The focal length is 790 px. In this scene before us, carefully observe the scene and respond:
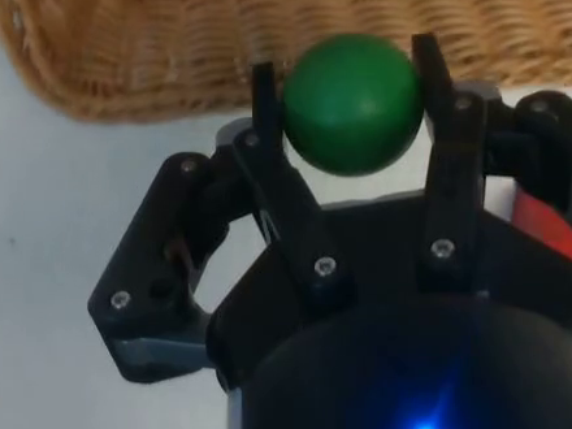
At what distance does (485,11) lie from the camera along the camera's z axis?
0.328 metres

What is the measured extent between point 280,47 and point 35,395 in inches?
12.80

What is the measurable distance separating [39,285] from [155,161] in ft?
0.381

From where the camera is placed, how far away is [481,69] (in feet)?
1.018

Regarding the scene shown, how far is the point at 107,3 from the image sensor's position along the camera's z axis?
1.075ft

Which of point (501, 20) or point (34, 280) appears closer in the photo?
point (501, 20)

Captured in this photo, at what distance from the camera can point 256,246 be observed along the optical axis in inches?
17.70

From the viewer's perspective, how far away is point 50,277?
45.9 centimetres

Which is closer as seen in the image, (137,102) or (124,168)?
(137,102)

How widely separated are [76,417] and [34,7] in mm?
340

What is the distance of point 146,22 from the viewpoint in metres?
0.333

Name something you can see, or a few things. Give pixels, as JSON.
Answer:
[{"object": "ball", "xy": [352, 102]}]

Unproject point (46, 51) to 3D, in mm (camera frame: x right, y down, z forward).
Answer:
(-90, -61, 294)

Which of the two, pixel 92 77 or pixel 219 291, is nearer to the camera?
pixel 92 77

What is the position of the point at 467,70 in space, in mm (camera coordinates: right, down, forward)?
(70, -56, 310)

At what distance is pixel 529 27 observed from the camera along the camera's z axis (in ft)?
1.054

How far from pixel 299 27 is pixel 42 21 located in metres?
0.103

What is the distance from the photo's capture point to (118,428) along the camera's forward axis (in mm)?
555
